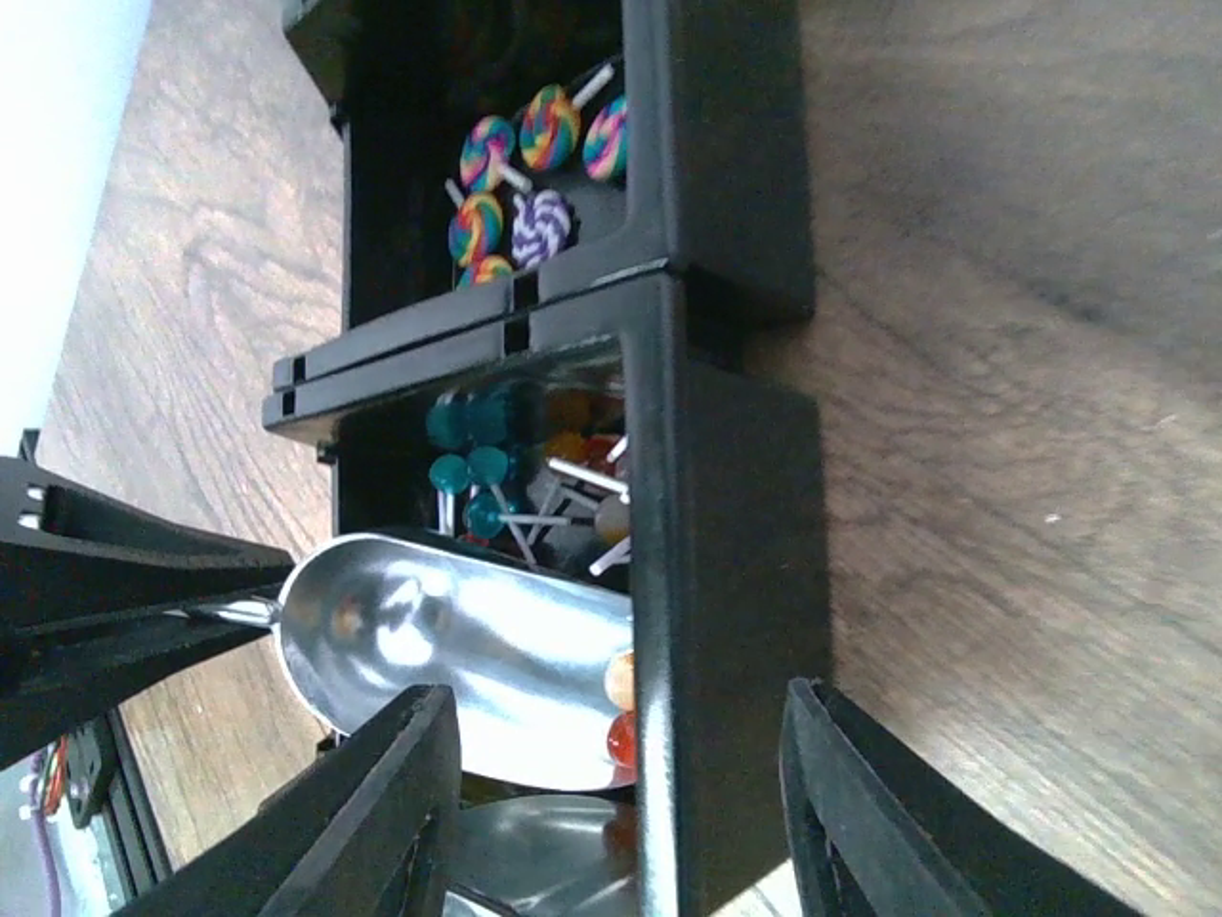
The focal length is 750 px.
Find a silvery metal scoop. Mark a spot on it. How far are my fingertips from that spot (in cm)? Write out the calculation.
Where the fingertips would meet: at (619, 727), depth ≈ 9.5 cm
Silvery metal scoop: at (379, 616), depth ≈ 20.3 cm
Forward = object depth - fingertip depth = 20.3 - 9.5 = 10.8 cm
Right of the fingertips ≈ -6.4 cm
Down from the fingertips ≈ 0.9 cm
Straight-line distance = √(forward² + right² + down²) = √(10.8² + (-6.4)² + 0.9²) = 12.6 cm
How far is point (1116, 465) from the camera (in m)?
0.146
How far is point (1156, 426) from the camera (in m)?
0.142
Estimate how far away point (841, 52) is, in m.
0.191
